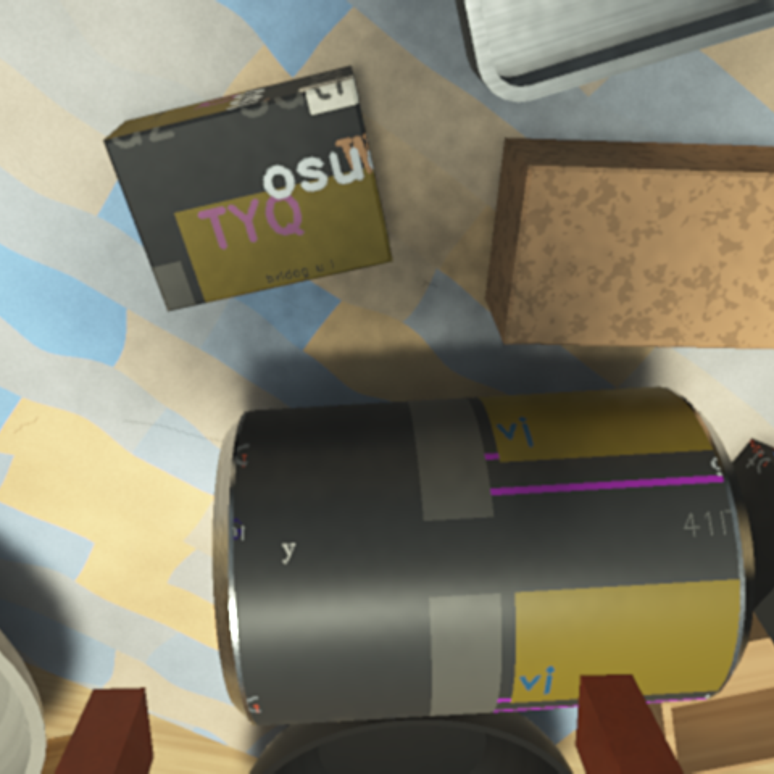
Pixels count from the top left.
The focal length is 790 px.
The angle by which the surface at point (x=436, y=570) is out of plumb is 56 deg.
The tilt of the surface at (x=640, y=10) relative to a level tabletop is 0 deg.
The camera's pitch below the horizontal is 60 deg.
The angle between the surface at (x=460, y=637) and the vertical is 77 deg.
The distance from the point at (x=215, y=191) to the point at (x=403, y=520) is 0.078 meters.
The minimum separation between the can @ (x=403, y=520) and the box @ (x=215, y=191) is 0.027 meters.
